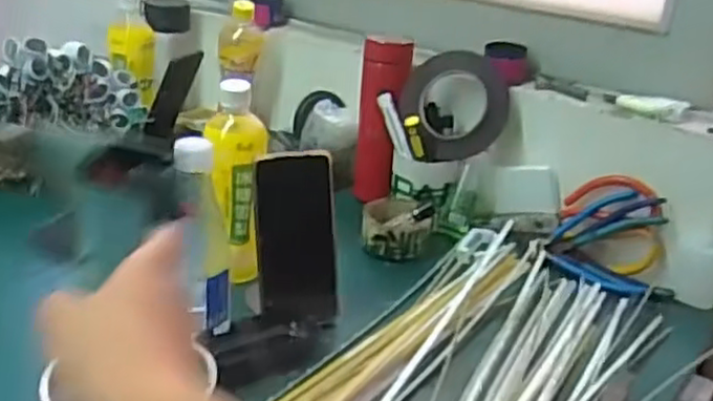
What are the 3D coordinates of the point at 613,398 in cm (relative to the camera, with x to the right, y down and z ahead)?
(20.9, 16.1, 61.1)

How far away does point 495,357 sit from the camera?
0.664 meters

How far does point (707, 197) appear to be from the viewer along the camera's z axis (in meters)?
0.766

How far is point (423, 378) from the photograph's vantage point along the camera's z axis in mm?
630

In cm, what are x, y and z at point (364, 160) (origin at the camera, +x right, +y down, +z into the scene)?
(1.0, -5.1, 95.3)

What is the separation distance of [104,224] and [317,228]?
1.073 ft

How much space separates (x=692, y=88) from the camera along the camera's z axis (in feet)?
2.691

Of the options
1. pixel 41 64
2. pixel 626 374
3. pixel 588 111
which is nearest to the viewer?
pixel 626 374

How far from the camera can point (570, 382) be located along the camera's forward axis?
640 mm

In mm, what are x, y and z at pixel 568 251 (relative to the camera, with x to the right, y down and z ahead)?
(238, 57, 845)

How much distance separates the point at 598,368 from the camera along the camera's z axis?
659mm

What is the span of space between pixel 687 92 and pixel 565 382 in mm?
379

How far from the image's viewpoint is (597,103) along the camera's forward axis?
2.708ft

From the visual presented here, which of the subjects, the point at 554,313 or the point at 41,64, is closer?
the point at 554,313

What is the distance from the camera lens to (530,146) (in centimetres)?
87.5

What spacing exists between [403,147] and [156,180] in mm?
490

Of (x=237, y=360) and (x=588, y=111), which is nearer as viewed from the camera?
(x=237, y=360)

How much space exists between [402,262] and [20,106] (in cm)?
51.8

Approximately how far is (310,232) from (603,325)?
0.296 m

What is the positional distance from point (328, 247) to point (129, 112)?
44.2 cm

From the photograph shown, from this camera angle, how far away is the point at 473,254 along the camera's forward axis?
836 mm

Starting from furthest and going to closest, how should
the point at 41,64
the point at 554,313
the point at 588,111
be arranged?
the point at 41,64 → the point at 588,111 → the point at 554,313

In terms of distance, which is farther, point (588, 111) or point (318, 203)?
point (588, 111)
